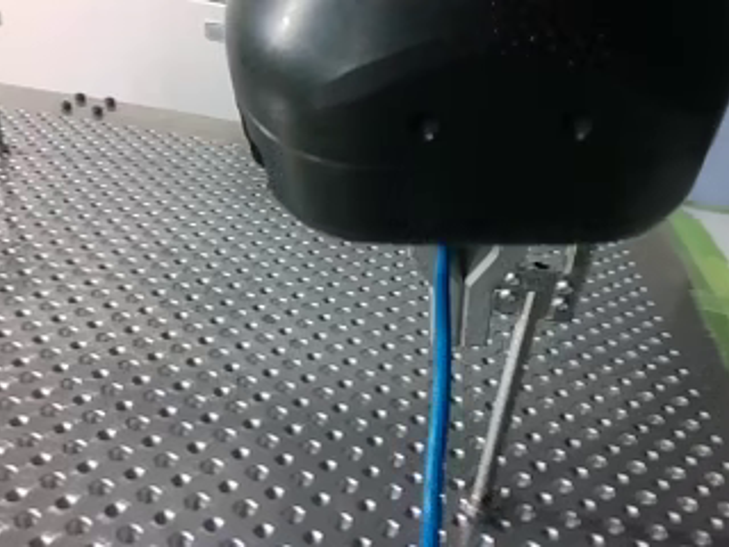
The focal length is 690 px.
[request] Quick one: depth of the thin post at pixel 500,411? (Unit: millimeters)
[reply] 275 mm from the camera.
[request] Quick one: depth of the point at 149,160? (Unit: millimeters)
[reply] 598 mm from the camera.
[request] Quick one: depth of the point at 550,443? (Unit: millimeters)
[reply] 344 mm from the camera.
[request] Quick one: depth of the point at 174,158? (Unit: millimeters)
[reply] 611 mm from the camera.
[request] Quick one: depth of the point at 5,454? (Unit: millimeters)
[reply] 304 mm from the camera.
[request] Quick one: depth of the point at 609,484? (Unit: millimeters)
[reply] 323 mm from the camera.
